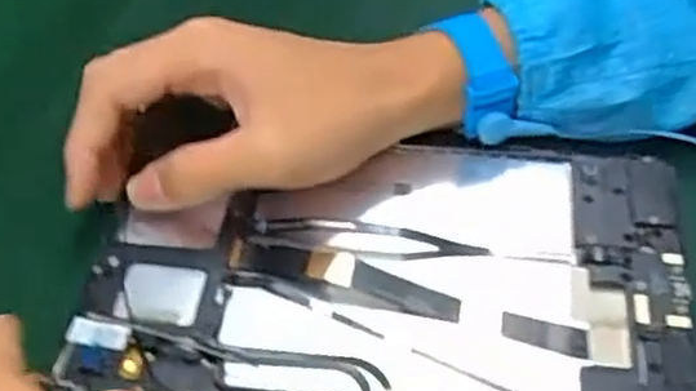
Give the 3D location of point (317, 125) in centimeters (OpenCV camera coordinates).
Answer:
(-1.3, -2.9, 36.3)

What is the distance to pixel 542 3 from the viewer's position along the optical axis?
395 millimetres

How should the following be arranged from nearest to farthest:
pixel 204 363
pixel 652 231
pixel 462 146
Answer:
pixel 204 363, pixel 652 231, pixel 462 146

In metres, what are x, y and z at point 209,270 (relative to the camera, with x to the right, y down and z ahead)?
(-0.057, 0.031, 0.364)

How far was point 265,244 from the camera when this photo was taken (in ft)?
1.217

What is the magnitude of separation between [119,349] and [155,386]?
0.023 m

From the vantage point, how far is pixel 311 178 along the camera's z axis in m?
0.368

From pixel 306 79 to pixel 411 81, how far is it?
4.6cm

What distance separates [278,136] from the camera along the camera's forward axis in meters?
0.357

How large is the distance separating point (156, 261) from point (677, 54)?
0.821 ft

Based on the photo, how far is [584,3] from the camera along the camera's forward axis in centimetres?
39.7

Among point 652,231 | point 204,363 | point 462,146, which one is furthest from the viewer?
point 462,146

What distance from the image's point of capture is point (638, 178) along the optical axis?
385 mm

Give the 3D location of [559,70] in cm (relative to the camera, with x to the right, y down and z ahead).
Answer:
(9.5, -5.6, 39.5)

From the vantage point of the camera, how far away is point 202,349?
332mm

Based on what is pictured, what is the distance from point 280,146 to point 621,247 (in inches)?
5.79

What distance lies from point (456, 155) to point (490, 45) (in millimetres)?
52

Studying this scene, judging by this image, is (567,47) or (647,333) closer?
(647,333)

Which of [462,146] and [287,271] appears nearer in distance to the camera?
[287,271]

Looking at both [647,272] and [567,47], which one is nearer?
[647,272]

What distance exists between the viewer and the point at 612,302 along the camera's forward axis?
346mm

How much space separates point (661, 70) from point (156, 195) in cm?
23.3

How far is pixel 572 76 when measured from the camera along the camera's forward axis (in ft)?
1.314
